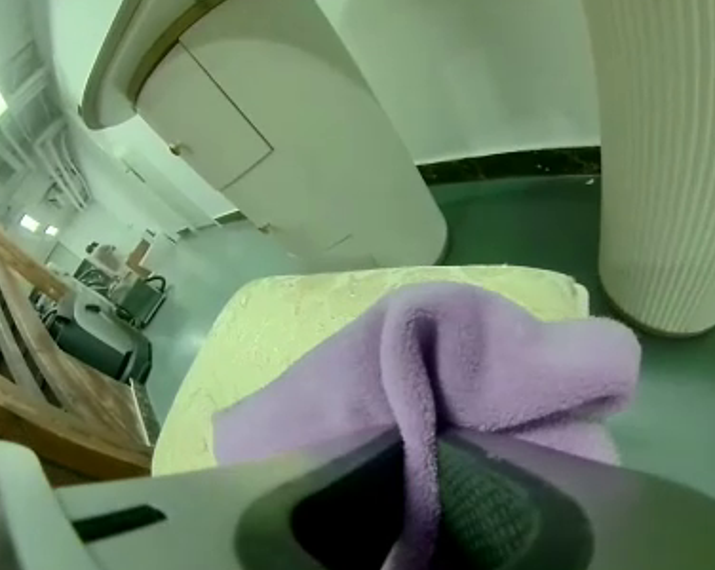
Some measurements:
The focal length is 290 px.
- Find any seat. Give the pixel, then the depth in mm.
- (261,344), 227 millimeters
